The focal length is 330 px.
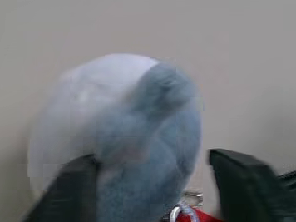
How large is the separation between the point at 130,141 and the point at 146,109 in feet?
0.04

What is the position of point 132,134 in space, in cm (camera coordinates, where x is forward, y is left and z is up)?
(9.7, 0.5, -0.7)

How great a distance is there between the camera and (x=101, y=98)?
0.11 m

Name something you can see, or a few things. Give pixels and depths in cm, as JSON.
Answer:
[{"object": "grey-blue wad", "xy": [124, 141], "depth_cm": 9.8}]

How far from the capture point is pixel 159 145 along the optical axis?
0.353ft

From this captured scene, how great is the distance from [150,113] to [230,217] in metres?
0.04

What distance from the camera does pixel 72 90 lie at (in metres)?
0.12

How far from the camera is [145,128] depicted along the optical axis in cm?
9.8

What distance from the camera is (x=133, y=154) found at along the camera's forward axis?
101 millimetres

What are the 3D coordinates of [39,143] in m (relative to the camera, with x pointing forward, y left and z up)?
(0.114, 0.039, -0.012)

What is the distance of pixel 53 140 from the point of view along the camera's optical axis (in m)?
0.11

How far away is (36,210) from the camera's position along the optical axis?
7.2 centimetres

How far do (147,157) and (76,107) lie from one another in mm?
29

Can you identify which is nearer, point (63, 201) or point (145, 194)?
point (63, 201)

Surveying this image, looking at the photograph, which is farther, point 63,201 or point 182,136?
point 182,136

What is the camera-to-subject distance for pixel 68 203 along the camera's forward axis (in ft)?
0.24

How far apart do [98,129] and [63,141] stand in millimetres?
15
